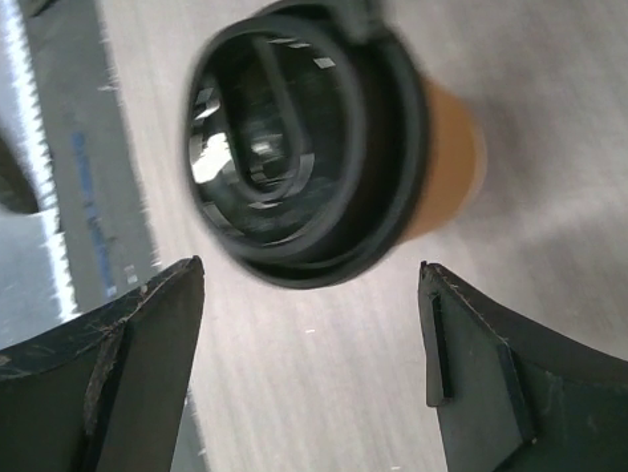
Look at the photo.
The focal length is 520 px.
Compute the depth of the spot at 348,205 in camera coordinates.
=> Approximately 13.4 cm
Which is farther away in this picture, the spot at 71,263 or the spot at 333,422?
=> The spot at 71,263
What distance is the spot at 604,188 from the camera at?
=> Approximately 18.9 cm
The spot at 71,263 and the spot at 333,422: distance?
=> Approximately 25.3 cm
